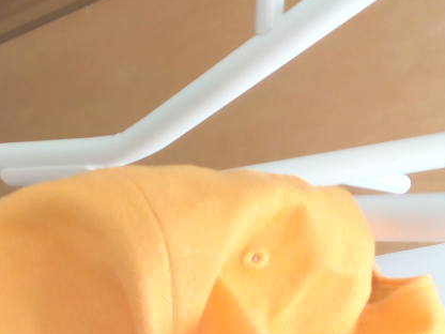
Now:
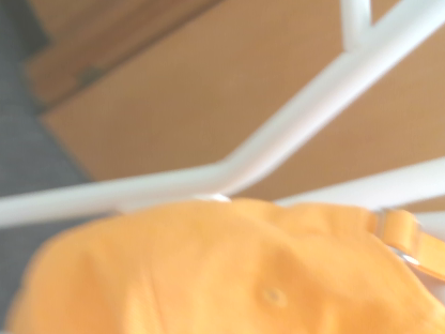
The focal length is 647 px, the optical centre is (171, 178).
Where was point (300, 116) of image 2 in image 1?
[204, 94]
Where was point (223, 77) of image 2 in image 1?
[112, 69]
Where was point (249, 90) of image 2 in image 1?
[137, 85]
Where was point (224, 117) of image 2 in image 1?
[109, 109]
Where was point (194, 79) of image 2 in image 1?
[82, 67]
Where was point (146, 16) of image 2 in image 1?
out of view
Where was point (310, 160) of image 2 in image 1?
[188, 162]
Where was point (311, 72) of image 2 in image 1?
[199, 76]
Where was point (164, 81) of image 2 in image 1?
[51, 65]
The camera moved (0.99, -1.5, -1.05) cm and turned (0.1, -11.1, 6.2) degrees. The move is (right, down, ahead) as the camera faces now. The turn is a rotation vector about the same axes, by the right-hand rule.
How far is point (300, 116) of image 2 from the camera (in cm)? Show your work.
Match in image 1: (204, 94)
Lens distortion: small
Corrected for the turn = (204, 94) rotated by (-0.1, 11.1, -6.2) degrees = (323, 83)
Shift in y = 83 − 116 = -33 px
Pixels from centre = 83 − 178 = -95 px
Depth = (focal length × move down − pixels from centre × move ahead) / shift = (647 × (-1.5) − (-95) × (-1.05)) / (-33) = (-970.5 − 99.75) / (-33) = -1070.25 / (-33) = 32.4 cm
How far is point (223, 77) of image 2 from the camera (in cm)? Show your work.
Match in image 1: (112, 69)
Lens distortion: small
Corrected for the turn = (112, 69) rotated by (-0.1, 11.1, -6.2) degrees = (226, 70)
Shift in y = 70 − 77 = -7 px, too small to triangulate
Depth by eye ≈ 163.1 cm
